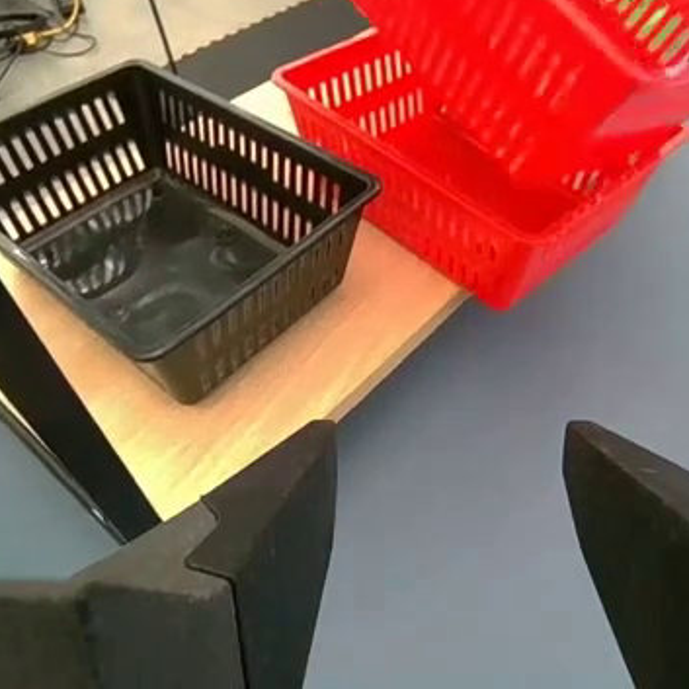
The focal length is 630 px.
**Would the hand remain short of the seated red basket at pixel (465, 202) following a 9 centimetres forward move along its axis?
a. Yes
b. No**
a

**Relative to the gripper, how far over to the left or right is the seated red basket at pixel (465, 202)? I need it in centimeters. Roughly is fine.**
2 centimetres right.

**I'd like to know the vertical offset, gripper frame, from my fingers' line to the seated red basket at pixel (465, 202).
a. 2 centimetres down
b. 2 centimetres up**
b

